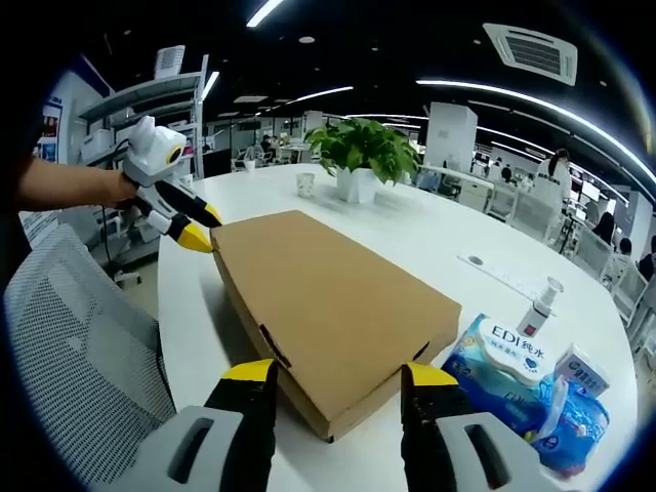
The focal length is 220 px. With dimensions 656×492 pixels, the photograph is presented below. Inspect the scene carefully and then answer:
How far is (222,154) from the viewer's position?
209.6cm

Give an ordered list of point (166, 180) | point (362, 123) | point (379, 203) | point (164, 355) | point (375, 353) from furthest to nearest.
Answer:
1. point (379, 203)
2. point (362, 123)
3. point (166, 180)
4. point (164, 355)
5. point (375, 353)

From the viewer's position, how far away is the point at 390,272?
0.199 meters

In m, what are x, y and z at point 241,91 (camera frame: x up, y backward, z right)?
(4.477, -3.865, -2.529)

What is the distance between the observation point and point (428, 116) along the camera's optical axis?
447.3cm

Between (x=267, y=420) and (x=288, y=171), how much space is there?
147.4 centimetres

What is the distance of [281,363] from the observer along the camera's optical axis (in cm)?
11.4

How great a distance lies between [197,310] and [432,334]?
0.992 ft

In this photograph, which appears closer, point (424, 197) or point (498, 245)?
point (498, 245)

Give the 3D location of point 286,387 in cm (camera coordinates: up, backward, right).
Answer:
(-7.9, -11.9, -3.3)

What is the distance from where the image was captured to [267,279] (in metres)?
0.179

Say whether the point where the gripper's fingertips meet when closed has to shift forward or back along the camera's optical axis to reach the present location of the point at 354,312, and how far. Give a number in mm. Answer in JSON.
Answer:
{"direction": "forward", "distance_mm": 24}

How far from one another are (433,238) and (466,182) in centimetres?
281.8

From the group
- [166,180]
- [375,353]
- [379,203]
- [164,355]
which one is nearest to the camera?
[375,353]

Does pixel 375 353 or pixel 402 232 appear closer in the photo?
pixel 375 353

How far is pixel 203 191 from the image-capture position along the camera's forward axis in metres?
0.901

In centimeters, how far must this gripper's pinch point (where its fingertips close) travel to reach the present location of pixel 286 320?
5.2

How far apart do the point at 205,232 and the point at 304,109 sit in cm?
700.2

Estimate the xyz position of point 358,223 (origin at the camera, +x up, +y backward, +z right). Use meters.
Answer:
(0.106, -0.567, 0.052)

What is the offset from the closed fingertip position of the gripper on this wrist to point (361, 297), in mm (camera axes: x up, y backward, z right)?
(29, -38, 6)

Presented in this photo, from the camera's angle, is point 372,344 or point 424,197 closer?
point 372,344

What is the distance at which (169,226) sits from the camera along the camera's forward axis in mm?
201

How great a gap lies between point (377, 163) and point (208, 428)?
2.205 ft

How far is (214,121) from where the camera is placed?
4.776m

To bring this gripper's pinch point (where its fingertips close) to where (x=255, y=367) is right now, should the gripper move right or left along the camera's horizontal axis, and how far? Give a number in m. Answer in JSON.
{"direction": "left", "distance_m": 0.052}

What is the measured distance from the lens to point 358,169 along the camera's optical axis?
25.63 inches

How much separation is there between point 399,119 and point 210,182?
617.8cm
